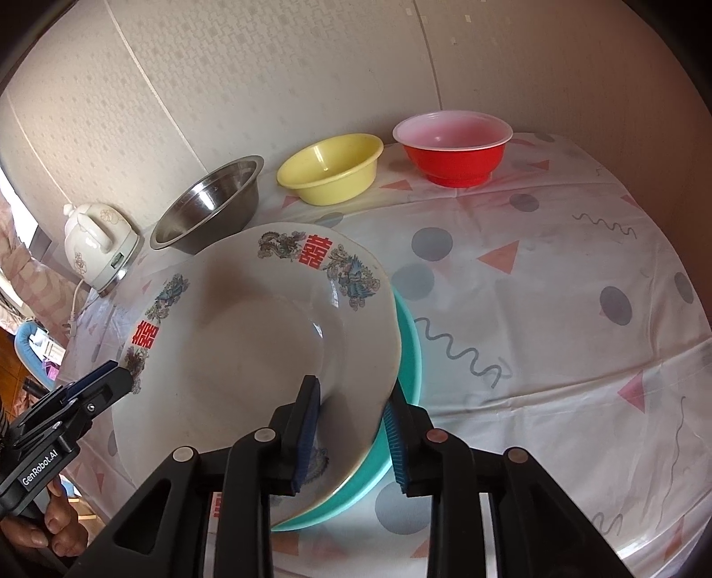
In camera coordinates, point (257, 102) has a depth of 12 inches.
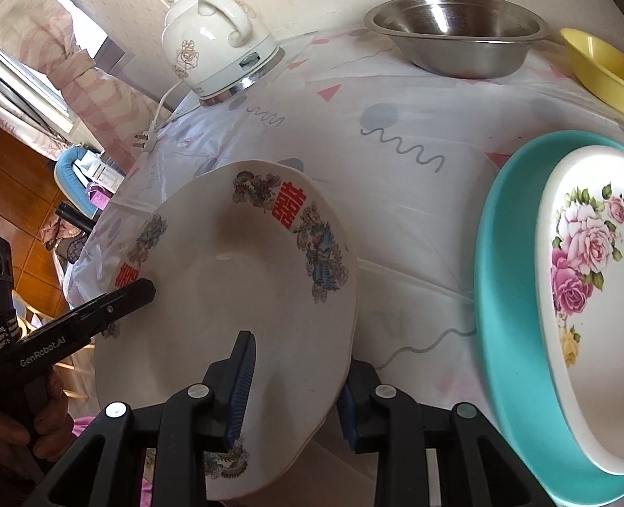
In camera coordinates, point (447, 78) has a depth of 7 inches.
